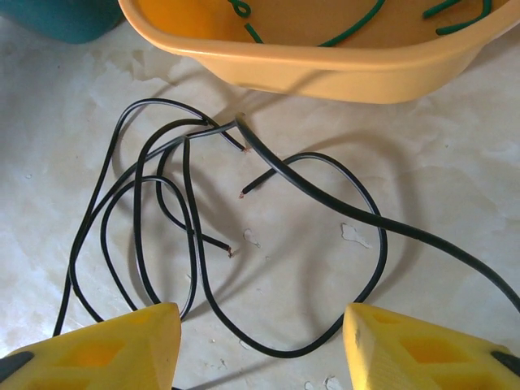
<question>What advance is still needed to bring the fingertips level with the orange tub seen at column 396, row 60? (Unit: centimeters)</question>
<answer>3.1</answer>
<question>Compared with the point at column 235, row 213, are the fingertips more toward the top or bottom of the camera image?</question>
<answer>bottom</answer>
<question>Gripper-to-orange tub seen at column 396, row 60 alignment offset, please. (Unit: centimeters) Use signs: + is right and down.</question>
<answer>3.9, -6.8</answer>
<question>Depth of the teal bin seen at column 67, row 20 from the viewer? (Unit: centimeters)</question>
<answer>19.1</answer>
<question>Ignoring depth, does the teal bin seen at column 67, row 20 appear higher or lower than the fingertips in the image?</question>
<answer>higher</answer>
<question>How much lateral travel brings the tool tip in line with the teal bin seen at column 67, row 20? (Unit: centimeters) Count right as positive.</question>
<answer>-11.6</answer>
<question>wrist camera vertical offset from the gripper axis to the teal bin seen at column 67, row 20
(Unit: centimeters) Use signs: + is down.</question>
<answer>-8.6</answer>
